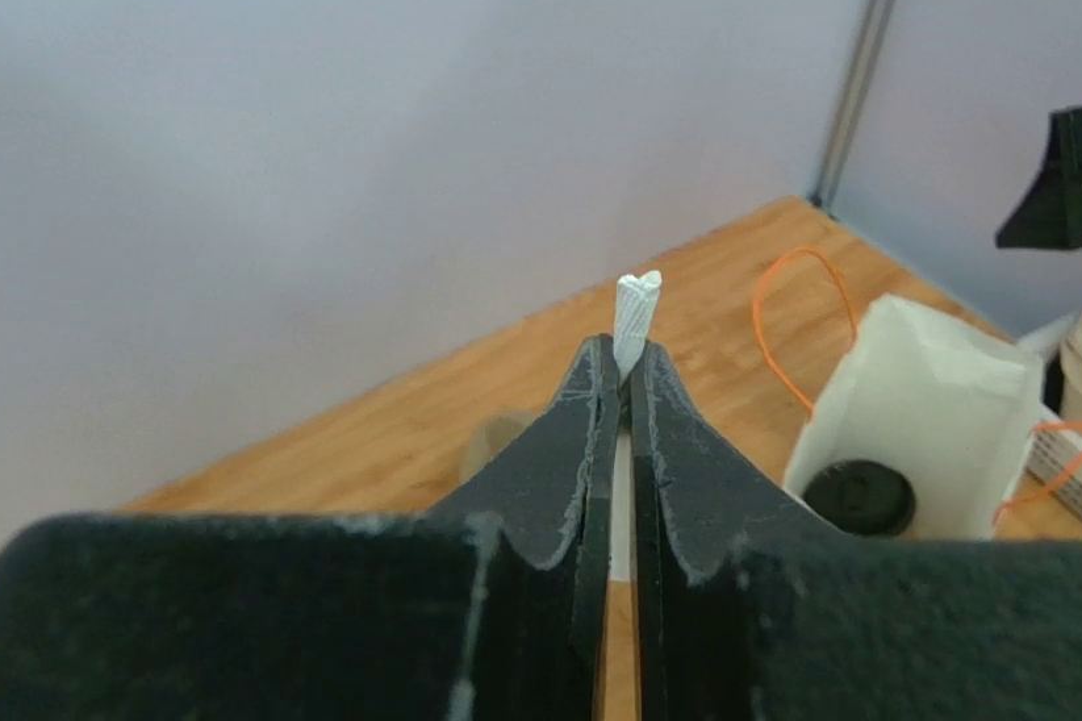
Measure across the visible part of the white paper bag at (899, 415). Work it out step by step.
Real span ~ 14.1 cm
Endpoints: (826, 387), (1023, 464)
Span in the image = sqrt((1023 - 826)**2 + (464 - 387)**2) = 212 px
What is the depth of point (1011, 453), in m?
0.579
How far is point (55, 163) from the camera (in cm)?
54.4
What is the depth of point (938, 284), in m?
1.157
